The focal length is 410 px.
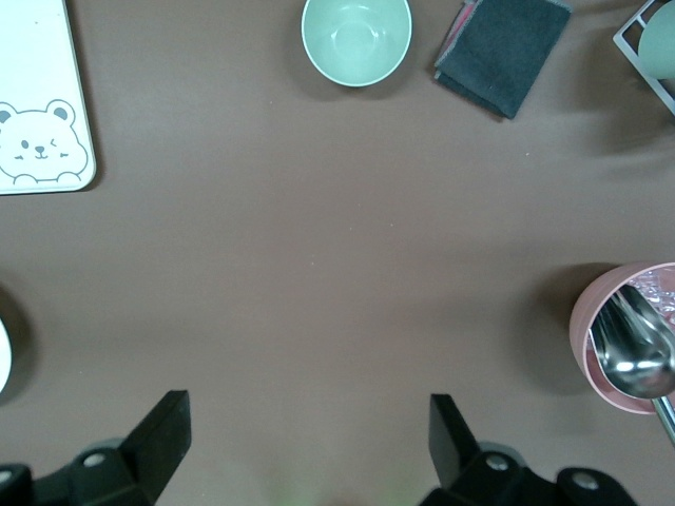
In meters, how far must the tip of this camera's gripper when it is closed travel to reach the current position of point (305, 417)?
0.474

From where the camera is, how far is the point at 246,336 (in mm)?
571

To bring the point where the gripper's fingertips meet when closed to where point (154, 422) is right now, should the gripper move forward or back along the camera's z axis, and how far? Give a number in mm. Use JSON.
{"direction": "back", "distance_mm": 39}

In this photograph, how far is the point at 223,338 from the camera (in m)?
0.571

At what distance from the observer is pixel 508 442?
0.612 metres

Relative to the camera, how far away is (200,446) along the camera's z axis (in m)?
0.610

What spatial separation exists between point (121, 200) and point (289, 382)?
1.100ft

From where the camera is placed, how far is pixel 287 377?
58.5cm

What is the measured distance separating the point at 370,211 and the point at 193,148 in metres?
0.239

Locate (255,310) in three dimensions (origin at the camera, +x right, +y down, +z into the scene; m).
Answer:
(-0.116, 0.077, 0.562)

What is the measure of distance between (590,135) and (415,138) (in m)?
0.223

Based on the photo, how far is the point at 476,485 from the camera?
3.77 inches

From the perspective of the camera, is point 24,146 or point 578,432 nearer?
point 24,146

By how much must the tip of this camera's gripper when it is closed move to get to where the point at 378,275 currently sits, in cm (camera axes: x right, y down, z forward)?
(6.2, -3.1, 38.9)

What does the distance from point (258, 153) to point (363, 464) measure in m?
0.480

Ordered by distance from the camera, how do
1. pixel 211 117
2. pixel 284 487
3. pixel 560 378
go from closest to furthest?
1. pixel 211 117
2. pixel 560 378
3. pixel 284 487

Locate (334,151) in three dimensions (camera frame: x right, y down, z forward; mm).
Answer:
(-7, -131, 516)

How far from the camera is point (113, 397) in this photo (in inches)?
23.28

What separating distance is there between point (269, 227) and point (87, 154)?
24.5cm

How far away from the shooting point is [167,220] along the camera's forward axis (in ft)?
1.751

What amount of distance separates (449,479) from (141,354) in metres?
0.561

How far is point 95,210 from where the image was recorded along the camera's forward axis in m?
0.530

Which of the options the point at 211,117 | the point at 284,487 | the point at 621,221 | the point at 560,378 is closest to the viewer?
the point at 211,117

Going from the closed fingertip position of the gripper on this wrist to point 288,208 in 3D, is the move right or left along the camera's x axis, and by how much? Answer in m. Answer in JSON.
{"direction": "left", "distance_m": 0.056}

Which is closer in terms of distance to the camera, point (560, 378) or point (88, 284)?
point (88, 284)

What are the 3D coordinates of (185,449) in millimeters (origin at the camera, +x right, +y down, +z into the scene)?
(-55, 70, 144)

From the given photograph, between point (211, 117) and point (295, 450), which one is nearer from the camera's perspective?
point (211, 117)
